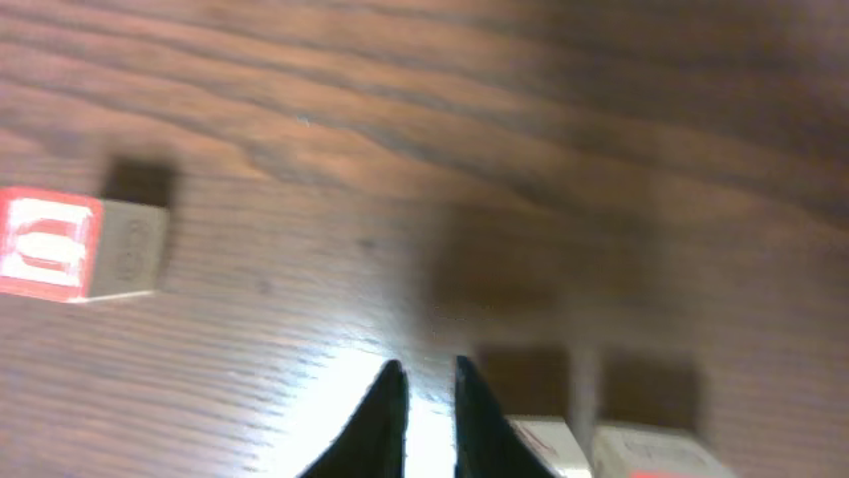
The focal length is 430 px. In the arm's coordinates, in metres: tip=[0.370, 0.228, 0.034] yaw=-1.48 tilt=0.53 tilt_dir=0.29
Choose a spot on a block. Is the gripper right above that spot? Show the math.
Block: pixel (84, 243)
Going straight down, the gripper lands at: (435, 358)
Offset right in the picture ≈ -0.097 m
Offset up in the picture ≈ 0.035 m
Picture right, in the arm's axes = (cos(yaw), sin(yaw)) = (cos(-1.48), sin(-1.48)) = (0.091, -0.996)
Picture up, in the arm's axes = (-sin(yaw), cos(yaw)) = (0.996, 0.091)
Move = offset right · picture right + offset up · picture up = -0.097 · (0.091, -0.996) + 0.035 · (0.996, 0.091) = (0.026, 0.100) m
New position = tip + move = (0.370, 0.228) + (0.026, 0.100) = (0.396, 0.328) m
Distance to move = √(0.026² + 0.100²) = 0.103 m
Lined up (within 0.02 m)? 0.103 ≥ 0.02, so no
